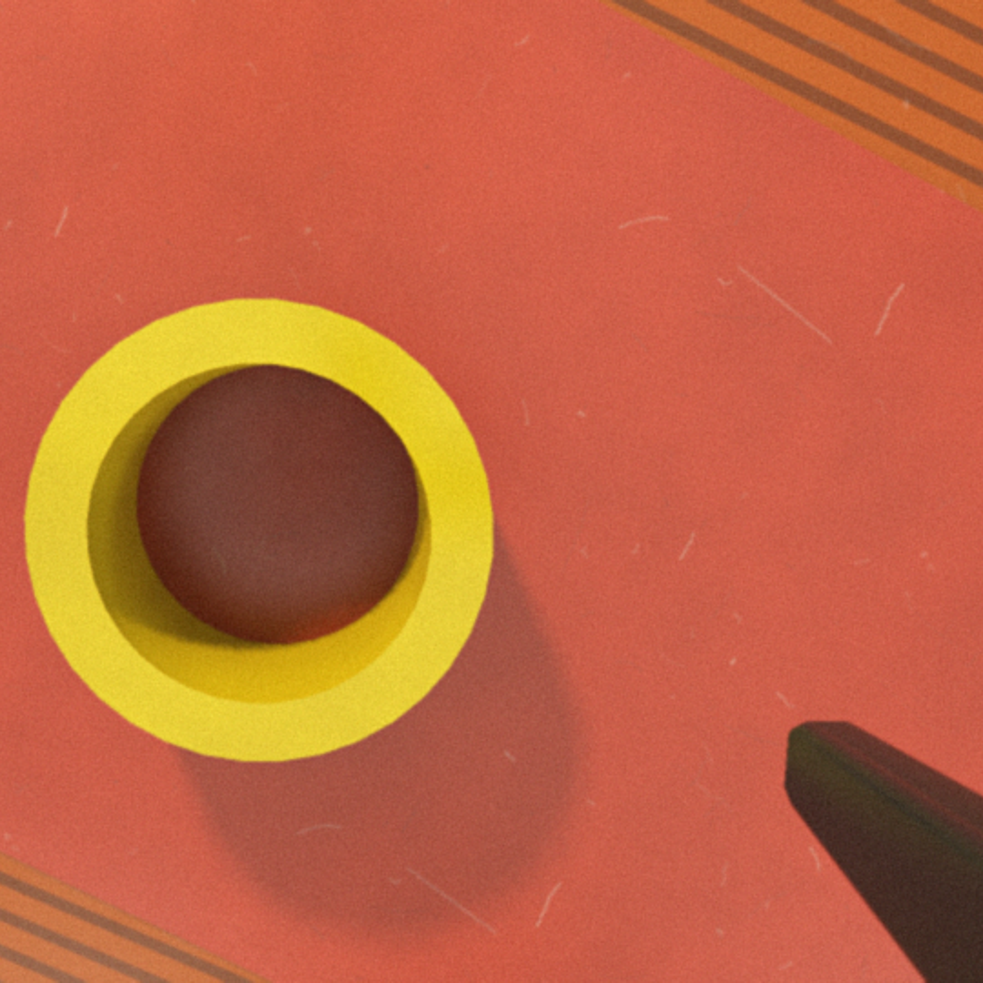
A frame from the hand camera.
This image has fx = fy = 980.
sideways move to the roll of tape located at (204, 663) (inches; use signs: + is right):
-1.5
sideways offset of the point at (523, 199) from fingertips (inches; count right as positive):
1.6
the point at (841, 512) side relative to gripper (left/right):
right
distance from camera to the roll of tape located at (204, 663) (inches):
9.4
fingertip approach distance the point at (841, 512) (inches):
5.9
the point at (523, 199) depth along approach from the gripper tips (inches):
6.1
